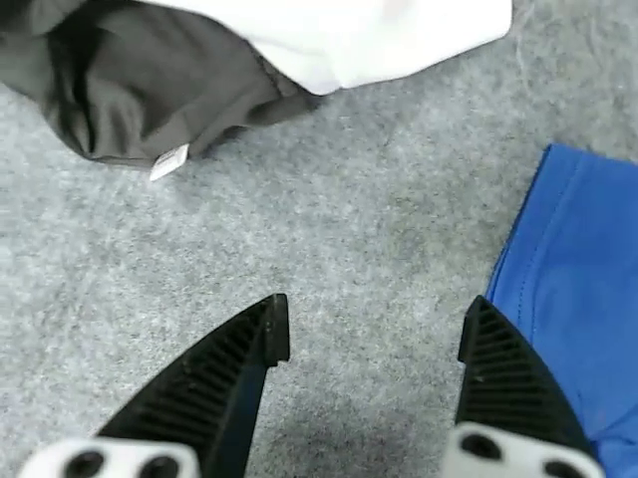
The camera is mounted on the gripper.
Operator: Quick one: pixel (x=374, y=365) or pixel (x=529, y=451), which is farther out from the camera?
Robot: pixel (x=374, y=365)
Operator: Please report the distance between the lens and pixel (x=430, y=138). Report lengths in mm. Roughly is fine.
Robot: 192
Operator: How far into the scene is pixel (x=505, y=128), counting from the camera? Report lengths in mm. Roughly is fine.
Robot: 189
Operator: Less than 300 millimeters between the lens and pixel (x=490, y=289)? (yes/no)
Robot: Yes.
